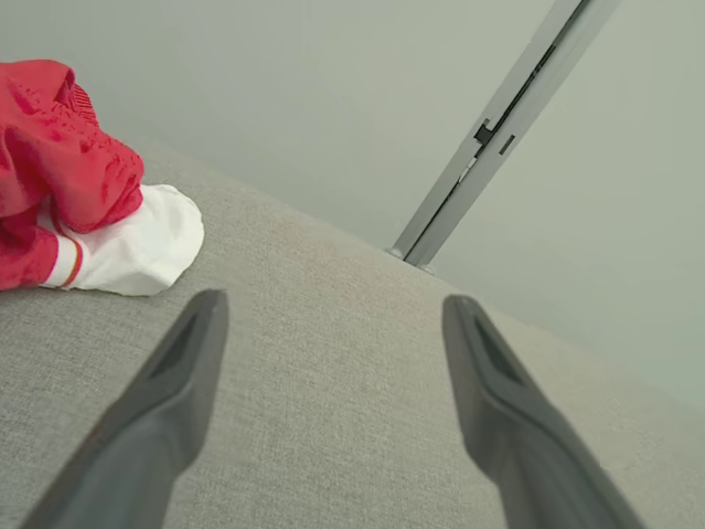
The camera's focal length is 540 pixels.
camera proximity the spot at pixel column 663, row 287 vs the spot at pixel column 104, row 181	spot at pixel column 104, row 181
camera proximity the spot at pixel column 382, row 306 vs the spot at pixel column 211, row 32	spot at pixel column 382, row 306
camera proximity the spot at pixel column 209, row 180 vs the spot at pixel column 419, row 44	spot at pixel column 209, row 180
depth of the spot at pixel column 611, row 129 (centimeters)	86.2
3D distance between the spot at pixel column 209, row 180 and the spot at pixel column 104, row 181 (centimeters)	19.4
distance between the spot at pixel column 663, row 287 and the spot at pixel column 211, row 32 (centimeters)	87.8
